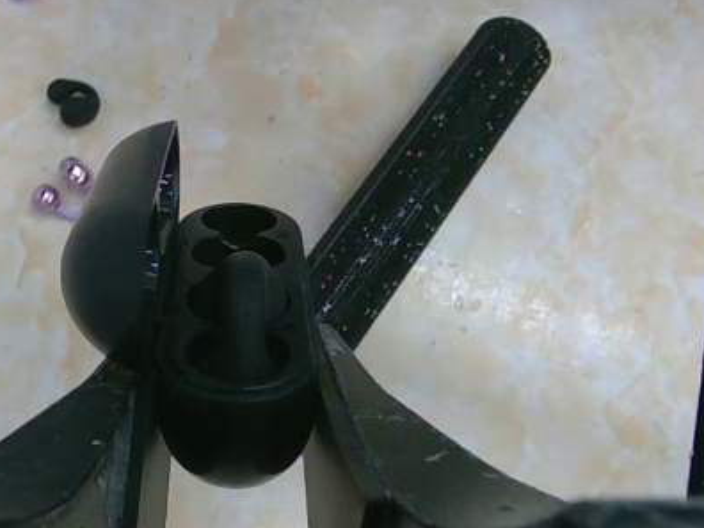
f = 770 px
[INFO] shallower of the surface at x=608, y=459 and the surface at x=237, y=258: the surface at x=237, y=258
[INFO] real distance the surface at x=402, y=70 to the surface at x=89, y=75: 15.7 centimeters
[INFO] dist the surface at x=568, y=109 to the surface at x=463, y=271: 10.6 centimeters
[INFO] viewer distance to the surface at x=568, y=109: 40.5 centimeters
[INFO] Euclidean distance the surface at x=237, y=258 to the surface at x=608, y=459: 28.3 centimeters
